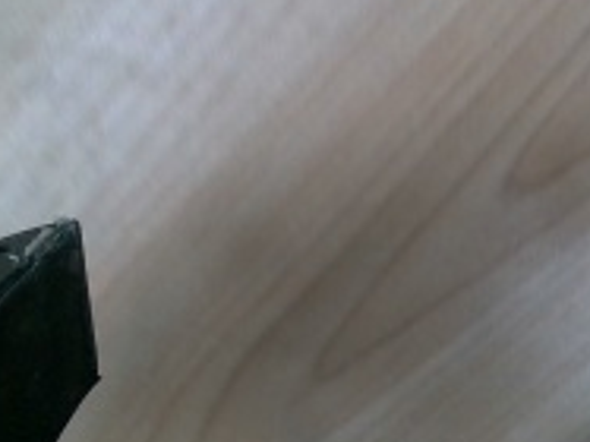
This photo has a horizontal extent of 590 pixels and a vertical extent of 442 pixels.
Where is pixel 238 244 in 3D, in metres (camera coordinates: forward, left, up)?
(0.128, 0.010, -0.004)

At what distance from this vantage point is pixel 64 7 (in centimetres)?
12.3

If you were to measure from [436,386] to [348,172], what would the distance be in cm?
4.5

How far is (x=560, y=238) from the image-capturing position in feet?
0.40

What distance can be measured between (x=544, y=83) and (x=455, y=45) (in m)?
0.02

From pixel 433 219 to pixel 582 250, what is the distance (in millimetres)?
28

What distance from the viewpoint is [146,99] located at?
0.409ft

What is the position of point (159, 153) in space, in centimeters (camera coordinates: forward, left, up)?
(12.6, 2.4, 1.2)

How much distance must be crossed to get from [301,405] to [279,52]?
6.7cm

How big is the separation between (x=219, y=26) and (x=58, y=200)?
0.04m

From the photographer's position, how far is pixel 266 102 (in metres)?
0.12

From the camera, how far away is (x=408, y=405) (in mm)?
132

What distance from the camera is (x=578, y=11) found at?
0.372 ft

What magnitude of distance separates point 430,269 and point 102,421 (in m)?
0.07

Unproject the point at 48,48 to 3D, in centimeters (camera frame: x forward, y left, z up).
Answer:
(12.5, 4.3, 3.0)

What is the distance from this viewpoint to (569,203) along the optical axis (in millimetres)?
121

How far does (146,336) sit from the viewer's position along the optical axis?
13.4 cm

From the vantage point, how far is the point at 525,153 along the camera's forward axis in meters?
0.12
